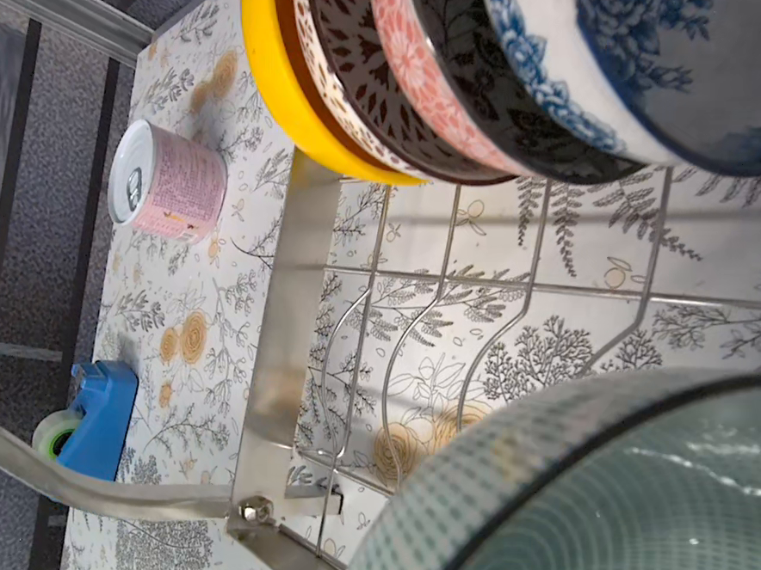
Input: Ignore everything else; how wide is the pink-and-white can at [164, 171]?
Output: Close to 9.1 cm.
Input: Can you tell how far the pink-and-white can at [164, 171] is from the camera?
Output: Maybe 41.4 cm.
